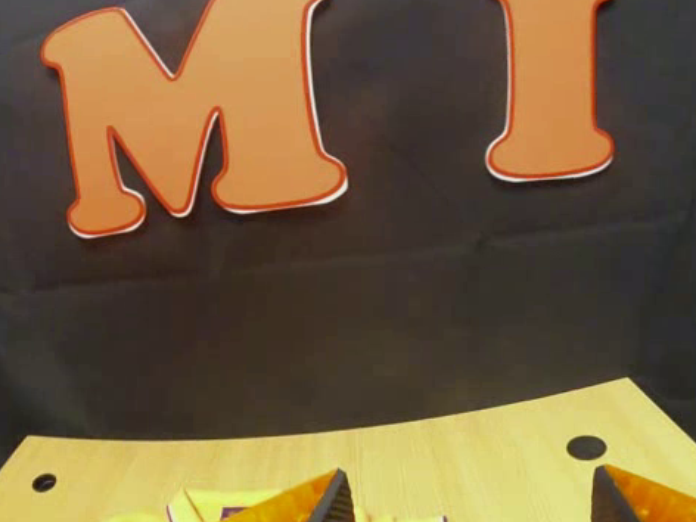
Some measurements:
Quick check: how far is the point at (x=157, y=384) from the point at (x=189, y=434) in inches? Answer in JSON.
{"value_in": 4.3}
What's the depth of the point at (x=412, y=378) in this frame in inches? Answer in JSON.
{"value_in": 23.7}
Please tell me the depth of the point at (x=189, y=434) as seen from the camera. (in inches) Answer in JSON.
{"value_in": 26.0}
Distance between the point at (x=676, y=437) and the point at (x=378, y=466) please
(in inches) Answer in JSON.
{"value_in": 14.9}
How far does the point at (x=157, y=384) lie from the point of view of this shot in inches? Answer in JSON.
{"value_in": 24.6}
Tell me the distance from the viewpoint to the point at (x=611, y=401). (in inches) Answer in JSON.
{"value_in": 21.9}
